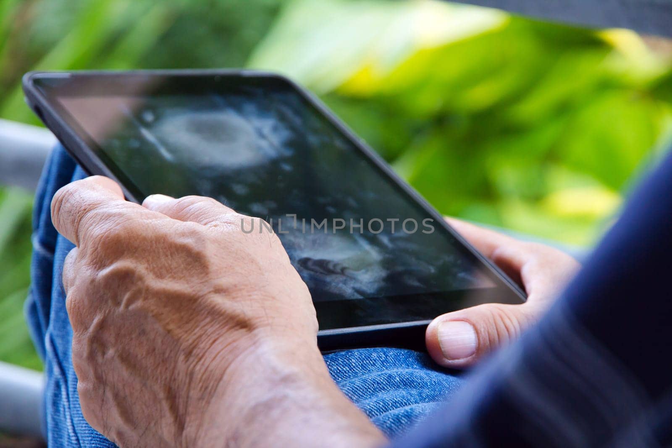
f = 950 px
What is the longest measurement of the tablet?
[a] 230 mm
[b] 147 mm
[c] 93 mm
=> [a]
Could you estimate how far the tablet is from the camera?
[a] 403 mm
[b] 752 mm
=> [a]
